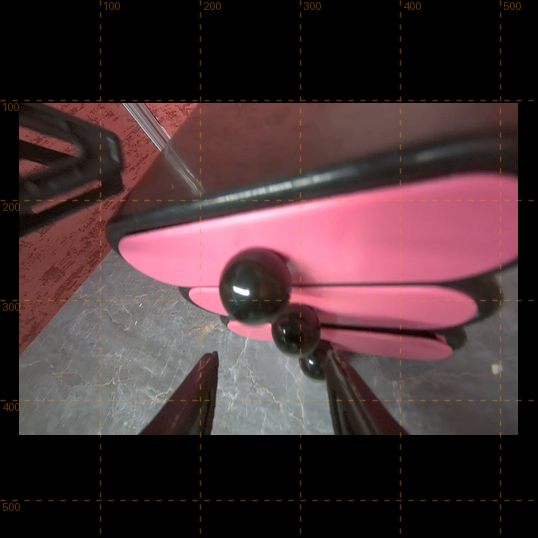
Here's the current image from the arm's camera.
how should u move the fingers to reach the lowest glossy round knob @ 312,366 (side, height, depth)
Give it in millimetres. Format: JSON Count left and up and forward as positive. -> {"left_mm": -34, "up_mm": -64, "forward_mm": 44}
